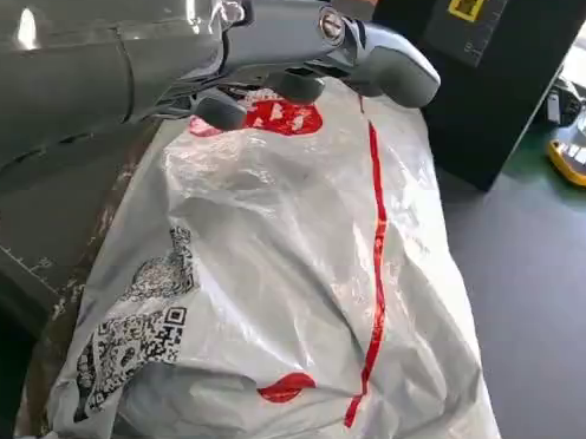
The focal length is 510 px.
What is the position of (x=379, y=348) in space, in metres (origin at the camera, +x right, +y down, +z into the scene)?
(0.033, 0.049, 0.189)

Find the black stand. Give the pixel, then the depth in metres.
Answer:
(499,52), 0.378 metres

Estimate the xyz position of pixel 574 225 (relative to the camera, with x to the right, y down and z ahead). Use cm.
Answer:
(22.5, 0.5, 39.4)

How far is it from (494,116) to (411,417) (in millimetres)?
288

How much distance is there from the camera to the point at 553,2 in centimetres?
34.3

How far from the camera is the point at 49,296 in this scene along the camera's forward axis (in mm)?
267

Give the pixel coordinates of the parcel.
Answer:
(299, 299)

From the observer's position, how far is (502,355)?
27.3cm

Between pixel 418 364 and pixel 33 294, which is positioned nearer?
pixel 418 364

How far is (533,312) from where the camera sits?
0.31m

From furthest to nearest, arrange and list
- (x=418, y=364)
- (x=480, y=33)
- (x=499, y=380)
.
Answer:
(x=480, y=33) → (x=499, y=380) → (x=418, y=364)

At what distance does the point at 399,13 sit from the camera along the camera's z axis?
16.34 inches

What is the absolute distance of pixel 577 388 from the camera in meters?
0.27

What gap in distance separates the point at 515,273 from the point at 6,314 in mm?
309

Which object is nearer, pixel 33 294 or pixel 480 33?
pixel 33 294

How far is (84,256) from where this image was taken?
0.939ft

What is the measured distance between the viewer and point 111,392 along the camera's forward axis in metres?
0.16

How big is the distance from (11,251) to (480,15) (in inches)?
14.02

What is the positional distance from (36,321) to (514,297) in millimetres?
277
